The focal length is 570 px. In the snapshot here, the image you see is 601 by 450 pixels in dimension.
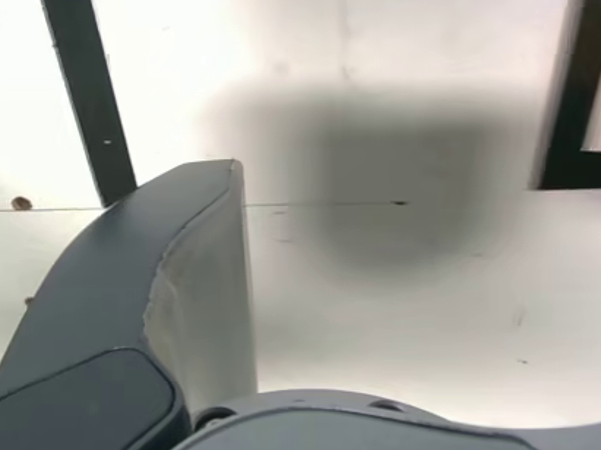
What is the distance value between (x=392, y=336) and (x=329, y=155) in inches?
4.49

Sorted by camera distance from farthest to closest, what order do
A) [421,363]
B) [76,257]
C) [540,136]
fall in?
[421,363], [540,136], [76,257]

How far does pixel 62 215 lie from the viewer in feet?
0.858

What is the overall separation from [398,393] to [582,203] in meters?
0.146

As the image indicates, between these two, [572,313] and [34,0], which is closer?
[34,0]

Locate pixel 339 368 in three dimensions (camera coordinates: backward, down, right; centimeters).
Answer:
(-32.2, 8.0, 2.1)

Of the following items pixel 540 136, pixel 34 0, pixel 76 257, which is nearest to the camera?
pixel 76 257

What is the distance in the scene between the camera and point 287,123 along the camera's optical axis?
234mm

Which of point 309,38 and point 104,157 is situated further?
point 104,157

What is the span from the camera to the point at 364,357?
31.6 cm

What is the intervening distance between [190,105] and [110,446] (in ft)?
0.604

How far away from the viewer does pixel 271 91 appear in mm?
226

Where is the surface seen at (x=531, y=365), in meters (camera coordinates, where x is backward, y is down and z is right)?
(-0.318, 0.075, 0.122)

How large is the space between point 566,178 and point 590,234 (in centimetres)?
3.4

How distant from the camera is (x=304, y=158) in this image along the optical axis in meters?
0.243

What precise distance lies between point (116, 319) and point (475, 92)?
0.613ft

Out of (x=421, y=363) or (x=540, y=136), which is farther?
(x=421, y=363)

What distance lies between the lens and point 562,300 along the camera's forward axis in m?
0.289

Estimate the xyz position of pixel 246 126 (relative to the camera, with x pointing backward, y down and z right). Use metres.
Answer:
(-0.234, -0.041, -0.023)

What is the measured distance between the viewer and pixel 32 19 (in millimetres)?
207

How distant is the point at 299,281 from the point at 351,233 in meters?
0.038

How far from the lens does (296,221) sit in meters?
0.263

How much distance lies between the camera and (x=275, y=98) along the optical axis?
0.227 metres
